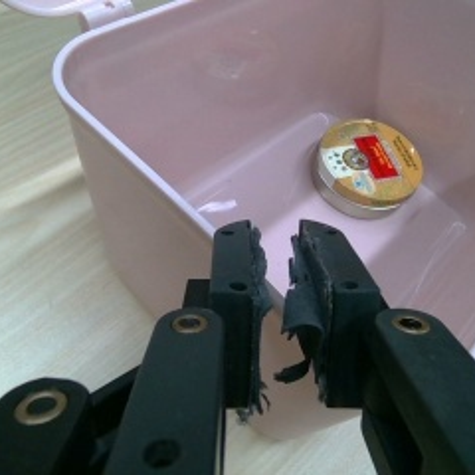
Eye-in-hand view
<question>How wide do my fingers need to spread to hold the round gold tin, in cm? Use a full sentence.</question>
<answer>The estimated width of the round gold tin is 7 cm.</answer>
